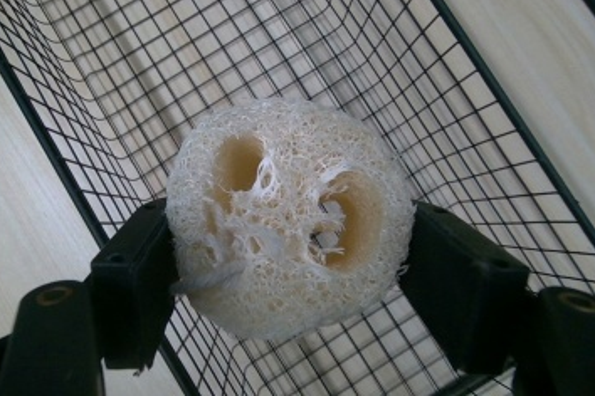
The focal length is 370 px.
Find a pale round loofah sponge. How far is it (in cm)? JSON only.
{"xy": [291, 208], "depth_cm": 7.3}
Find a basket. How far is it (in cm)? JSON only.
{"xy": [118, 62], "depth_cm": 20.8}
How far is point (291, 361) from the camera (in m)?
0.197
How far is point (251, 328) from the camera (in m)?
0.074
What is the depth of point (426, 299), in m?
0.082
